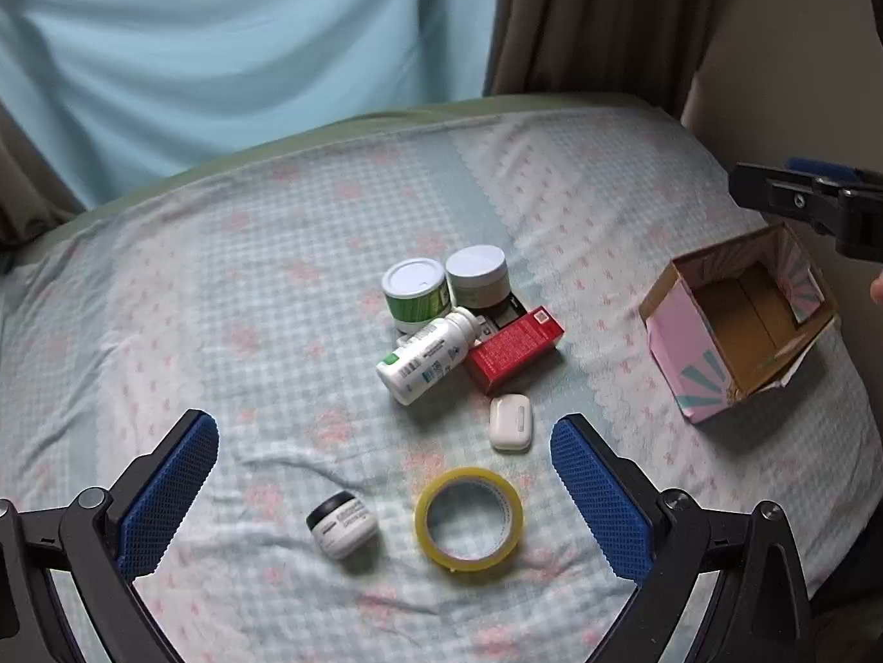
Lengthwise, the white pill bottle comes in at around 4 in.
From the image, the width of the white pill bottle is estimated at 2 in.
The red box at (495, 359) and the white pill bottle at (430, 354) are 3 in apart.
